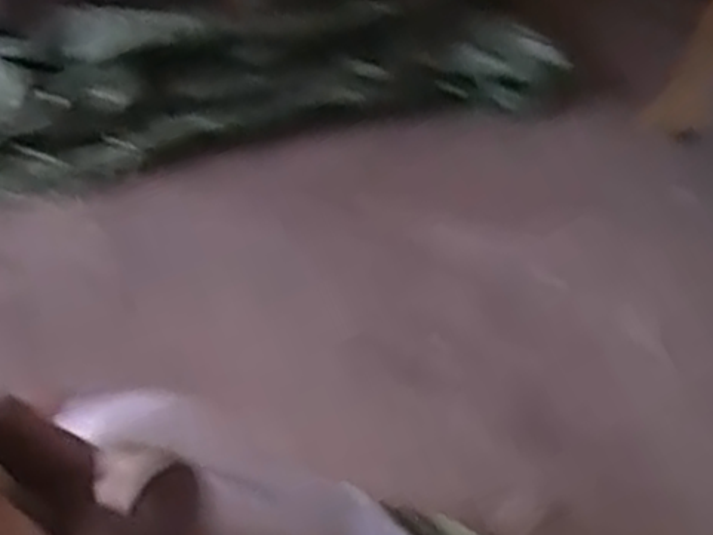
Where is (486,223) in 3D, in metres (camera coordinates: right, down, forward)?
(0.126, -0.044, 1.157)

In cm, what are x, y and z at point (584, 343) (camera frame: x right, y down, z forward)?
(21.6, 7.2, 114.2)

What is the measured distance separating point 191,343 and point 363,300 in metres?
0.167

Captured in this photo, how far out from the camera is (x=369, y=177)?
1181 mm

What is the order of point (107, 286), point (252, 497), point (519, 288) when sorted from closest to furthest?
1. point (252, 497)
2. point (107, 286)
3. point (519, 288)

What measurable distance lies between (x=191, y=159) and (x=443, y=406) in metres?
0.363

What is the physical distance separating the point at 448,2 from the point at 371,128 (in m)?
0.283

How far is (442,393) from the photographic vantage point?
3.534 feet

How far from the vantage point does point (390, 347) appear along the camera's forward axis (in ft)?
3.561

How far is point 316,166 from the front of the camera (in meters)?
1.185

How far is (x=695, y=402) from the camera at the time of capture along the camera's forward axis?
1143mm

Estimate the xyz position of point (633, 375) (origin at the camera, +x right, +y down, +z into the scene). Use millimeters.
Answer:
(261, 102, 1140)

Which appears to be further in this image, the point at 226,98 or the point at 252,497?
the point at 226,98

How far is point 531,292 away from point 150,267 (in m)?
0.368

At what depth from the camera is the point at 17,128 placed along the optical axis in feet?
3.726

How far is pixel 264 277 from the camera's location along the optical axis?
1068 millimetres

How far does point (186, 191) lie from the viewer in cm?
111.1

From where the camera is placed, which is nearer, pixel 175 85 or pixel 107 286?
pixel 107 286

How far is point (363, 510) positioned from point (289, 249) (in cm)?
34.2

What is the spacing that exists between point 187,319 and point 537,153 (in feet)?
1.337

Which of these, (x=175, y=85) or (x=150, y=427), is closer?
(x=150, y=427)

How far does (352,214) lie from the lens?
1.134 meters

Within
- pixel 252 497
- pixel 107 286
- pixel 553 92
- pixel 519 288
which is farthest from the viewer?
pixel 553 92
